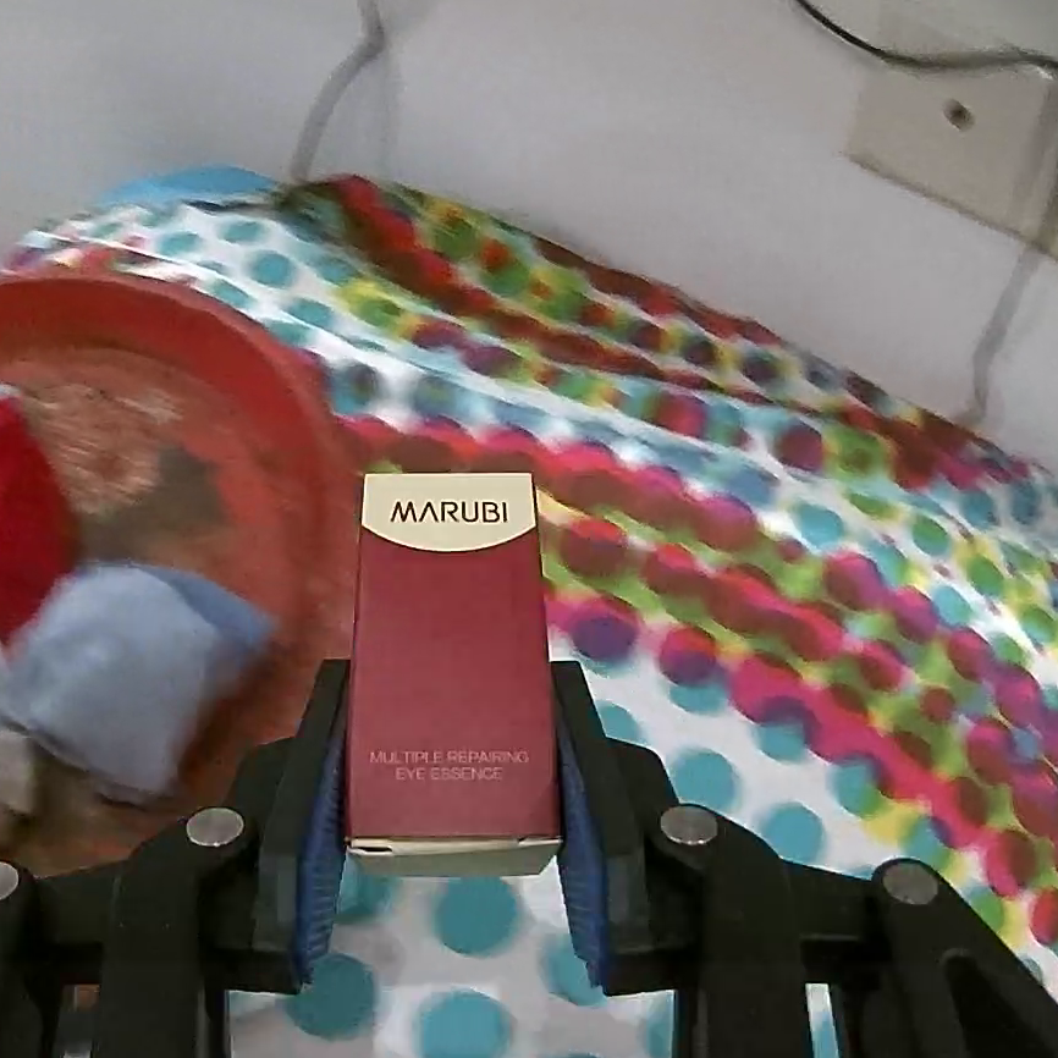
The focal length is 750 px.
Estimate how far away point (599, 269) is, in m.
0.381
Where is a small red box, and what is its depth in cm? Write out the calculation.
Location: (453, 758)
Endpoints: (351, 673), (549, 673)
Span in pixels = 549 − 351 = 198 px
Real span ≈ 2.7 cm
Distance from the camera = focal length × real span ÷ span in pixels = 750 × 2.7 ÷ 198 = 10.2 cm
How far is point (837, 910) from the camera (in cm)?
6.5
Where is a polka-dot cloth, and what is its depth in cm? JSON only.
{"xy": [875, 642], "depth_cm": 24.6}
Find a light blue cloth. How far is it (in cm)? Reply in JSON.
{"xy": [128, 653], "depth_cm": 17.7}
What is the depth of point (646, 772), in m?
0.089
